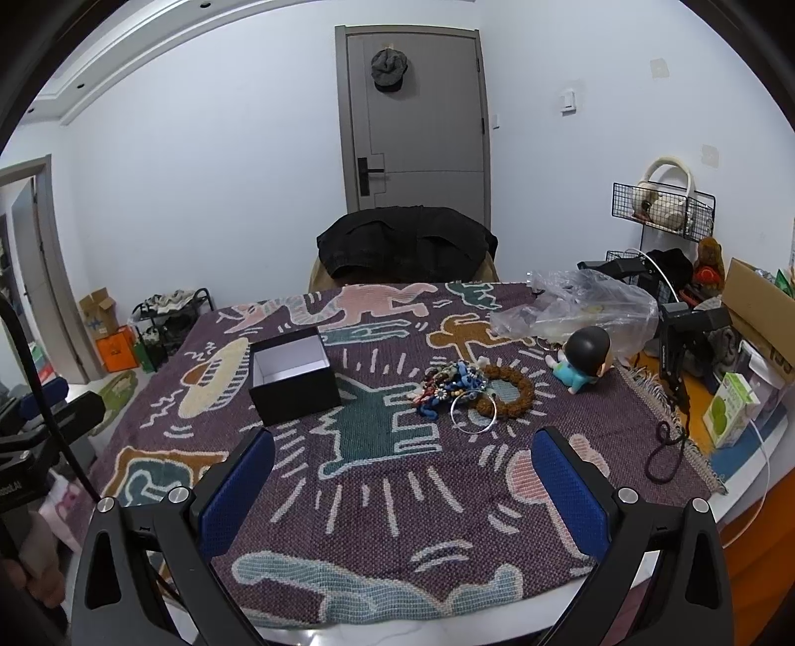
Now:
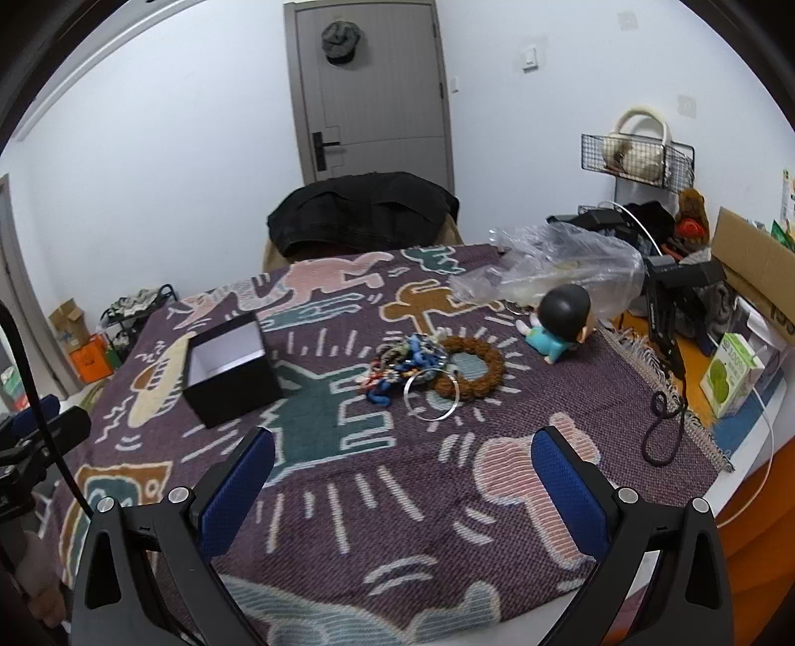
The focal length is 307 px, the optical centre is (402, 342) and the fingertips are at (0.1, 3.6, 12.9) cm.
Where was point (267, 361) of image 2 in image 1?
[331, 372]
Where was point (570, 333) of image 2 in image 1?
[591, 369]
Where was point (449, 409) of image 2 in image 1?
[487, 425]
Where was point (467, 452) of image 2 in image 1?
[502, 460]
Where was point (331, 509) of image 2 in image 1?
[384, 499]
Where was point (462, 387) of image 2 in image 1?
[499, 407]
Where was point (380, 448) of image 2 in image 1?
[430, 452]
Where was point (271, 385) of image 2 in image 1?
[333, 393]
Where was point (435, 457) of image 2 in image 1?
[475, 462]
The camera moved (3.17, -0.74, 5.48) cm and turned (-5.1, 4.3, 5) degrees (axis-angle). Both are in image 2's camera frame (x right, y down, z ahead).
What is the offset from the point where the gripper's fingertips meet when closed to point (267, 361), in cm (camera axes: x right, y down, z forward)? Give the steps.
In image 1: (331, 372)
Lens distortion: too large to triangulate
Depth ~ 28.5 cm
Right of the camera ~ -13.5 cm
Down from the camera ~ 1.9 cm
Offset = (right, down, depth) - fingertips = (-13.5, 1.9, 28.5) - (0.1, 3.6, 12.9) = (-13.6, -1.7, 15.6) cm
Between the fingers? no
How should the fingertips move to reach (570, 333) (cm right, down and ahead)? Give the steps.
In image 1: (591, 369)
Lens distortion: too large to triangulate
Depth ~ 27.8 cm
Right of the camera ~ 17.0 cm
Down from the camera ~ -0.9 cm
Offset = (right, down, depth) - fingertips = (17.0, -0.9, 27.8) - (0.1, 3.6, 12.9) = (16.9, -4.5, 14.9) cm
Between the fingers? no
